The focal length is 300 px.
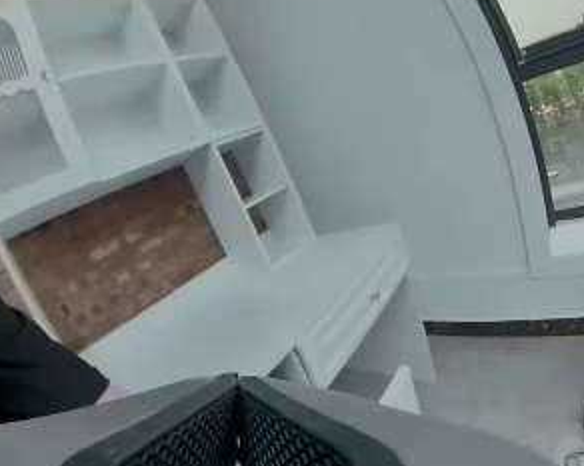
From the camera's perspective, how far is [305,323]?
27.62 inches

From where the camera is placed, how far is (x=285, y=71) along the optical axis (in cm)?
131.3

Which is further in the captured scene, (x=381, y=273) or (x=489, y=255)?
(x=489, y=255)

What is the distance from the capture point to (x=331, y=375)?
0.677m

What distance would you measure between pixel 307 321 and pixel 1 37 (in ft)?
3.690

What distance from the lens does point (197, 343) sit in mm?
762

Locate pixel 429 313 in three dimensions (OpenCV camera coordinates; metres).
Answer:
(0.685, 0.394, 1.464)

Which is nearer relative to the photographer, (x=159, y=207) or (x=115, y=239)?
(x=115, y=239)

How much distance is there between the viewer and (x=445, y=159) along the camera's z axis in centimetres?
113.6

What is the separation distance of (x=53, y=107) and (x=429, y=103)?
1233 mm

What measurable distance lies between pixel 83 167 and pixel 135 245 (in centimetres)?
44.6

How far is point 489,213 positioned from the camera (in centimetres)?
112.8

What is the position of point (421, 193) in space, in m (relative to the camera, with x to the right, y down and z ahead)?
(0.542, -0.163, 1.249)

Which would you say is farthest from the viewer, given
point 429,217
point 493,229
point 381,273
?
point 429,217

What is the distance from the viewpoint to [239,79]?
1.108 metres

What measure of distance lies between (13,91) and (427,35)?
1.311 meters

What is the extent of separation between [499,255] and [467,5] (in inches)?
37.04

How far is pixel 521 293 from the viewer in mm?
1166

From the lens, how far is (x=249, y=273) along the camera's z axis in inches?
44.99

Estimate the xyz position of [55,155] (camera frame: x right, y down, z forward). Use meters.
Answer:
(-0.622, -0.208, 0.642)

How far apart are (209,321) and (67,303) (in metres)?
0.491

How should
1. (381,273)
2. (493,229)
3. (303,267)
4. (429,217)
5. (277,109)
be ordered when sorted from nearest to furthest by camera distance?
(381,273) → (303,267) → (493,229) → (429,217) → (277,109)

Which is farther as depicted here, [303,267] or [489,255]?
[489,255]
